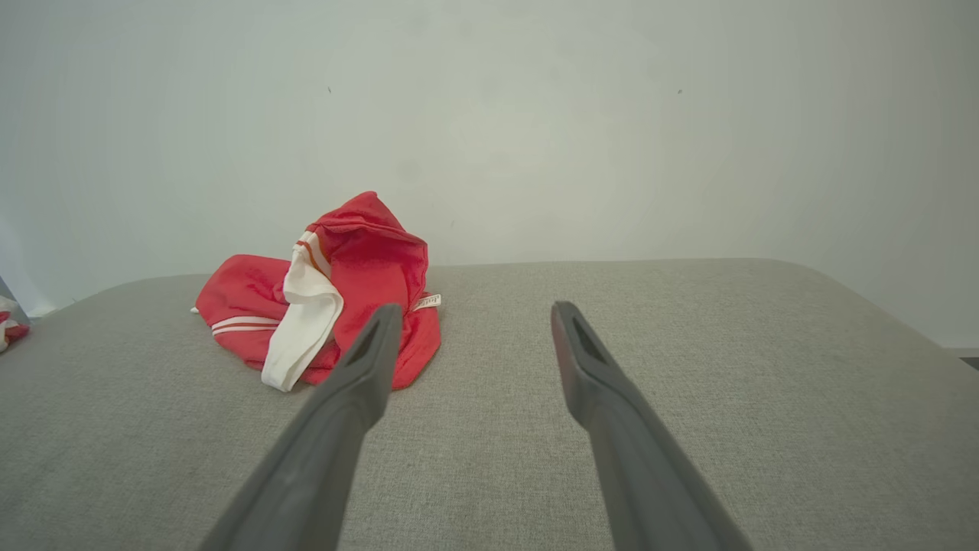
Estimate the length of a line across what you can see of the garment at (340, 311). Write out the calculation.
Physical size ~ 16.7 cm
Opposite edges: (242, 360), (427, 269)
Size in pixels = sqrt((427 - 242)**2 + (360 - 269)**2) = 206 px
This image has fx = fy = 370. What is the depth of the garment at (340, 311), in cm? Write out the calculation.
Depth = focal length * physical size / size in pixels = 370 * 16.7 / 206 = 30.0 cm
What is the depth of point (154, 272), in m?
0.815
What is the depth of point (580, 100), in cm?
57.4
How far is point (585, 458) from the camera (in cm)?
21.5
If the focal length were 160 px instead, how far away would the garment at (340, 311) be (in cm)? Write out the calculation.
Depth = focal length * physical size / size in pixels = 160 * 16.7 / 206 = 13.0 cm
